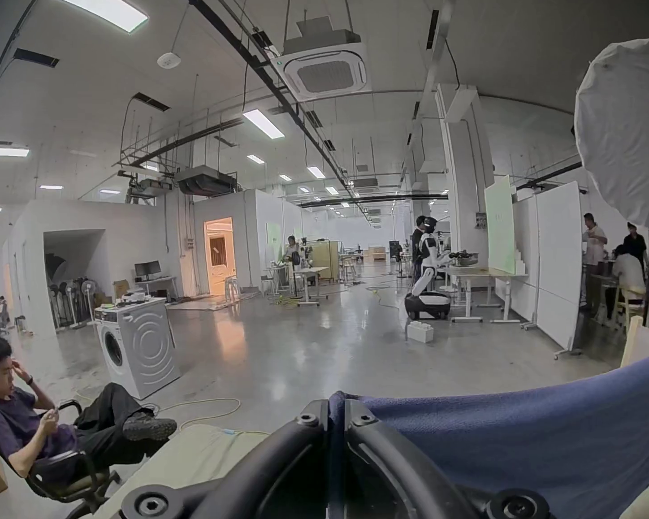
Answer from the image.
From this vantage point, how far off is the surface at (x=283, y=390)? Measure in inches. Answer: 80.3 inches.
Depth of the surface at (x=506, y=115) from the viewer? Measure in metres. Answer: 5.074 metres.
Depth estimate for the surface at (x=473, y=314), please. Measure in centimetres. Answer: 355.5 centimetres.
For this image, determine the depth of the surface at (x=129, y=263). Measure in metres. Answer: 5.533 metres.
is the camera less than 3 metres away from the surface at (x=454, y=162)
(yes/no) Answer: No.
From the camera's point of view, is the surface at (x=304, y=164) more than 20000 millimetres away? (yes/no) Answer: No.
